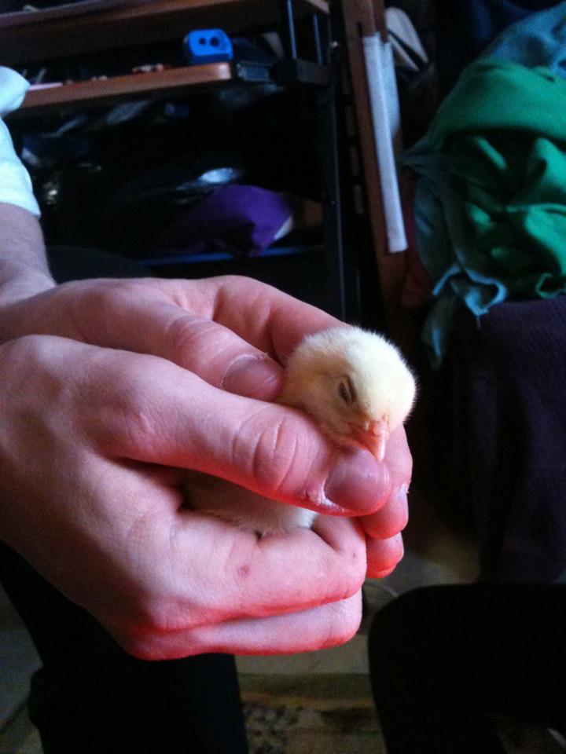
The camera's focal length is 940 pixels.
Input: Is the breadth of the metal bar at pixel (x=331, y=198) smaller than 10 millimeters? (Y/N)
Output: N
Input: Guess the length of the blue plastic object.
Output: Around 52 millimeters
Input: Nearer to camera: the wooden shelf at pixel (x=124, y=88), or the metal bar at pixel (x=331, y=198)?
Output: The wooden shelf
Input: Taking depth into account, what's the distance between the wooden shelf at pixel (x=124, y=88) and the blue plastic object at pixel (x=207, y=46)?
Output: Around 108 millimeters
